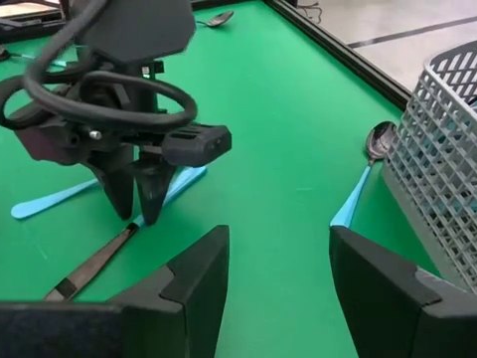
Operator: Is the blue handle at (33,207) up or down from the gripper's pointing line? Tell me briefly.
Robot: Shift down.
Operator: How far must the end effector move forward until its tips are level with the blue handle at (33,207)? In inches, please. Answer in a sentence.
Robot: To be level with the blue handle at (33,207), the gripper must still advance 7.7 inches.
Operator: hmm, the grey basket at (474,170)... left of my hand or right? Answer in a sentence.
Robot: For alignment with the grey basket at (474,170), the direction of travel is right.
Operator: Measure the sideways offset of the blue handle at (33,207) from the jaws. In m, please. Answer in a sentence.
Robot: Seen from the wrist camera, the blue handle at (33,207) is offset from the fingertips by 0.230 metres left.
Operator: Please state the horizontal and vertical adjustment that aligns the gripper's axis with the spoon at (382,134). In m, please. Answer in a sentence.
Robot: It's 0.145 metres right and 0.027 metres down in the gripper's frame.
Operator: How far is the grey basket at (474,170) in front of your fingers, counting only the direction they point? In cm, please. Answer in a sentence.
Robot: The grey basket at (474,170) lies ahead of the gripper tips, along the gripper axis, by 12.3 centimetres.
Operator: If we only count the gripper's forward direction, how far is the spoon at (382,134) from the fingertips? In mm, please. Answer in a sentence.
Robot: Measured along the approach axis, the fingertips are short of the spoon at (382,134) by 279 millimetres.
